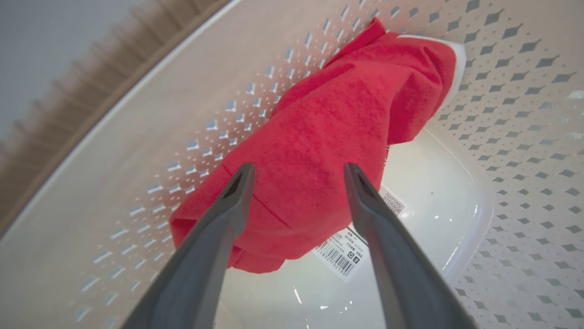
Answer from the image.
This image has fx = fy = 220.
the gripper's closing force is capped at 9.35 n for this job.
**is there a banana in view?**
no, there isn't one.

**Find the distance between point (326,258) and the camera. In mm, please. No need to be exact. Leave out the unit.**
197

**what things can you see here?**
a crumpled red cloth, a pale basket with holes in its sides, printed labels and two dark gripper fingers.

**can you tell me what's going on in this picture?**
a two-fingered gripper is pointed down into a light perforated basket with a piece of red fabric lying in it.

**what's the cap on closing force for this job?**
the closing force is capped at 9.35 n.

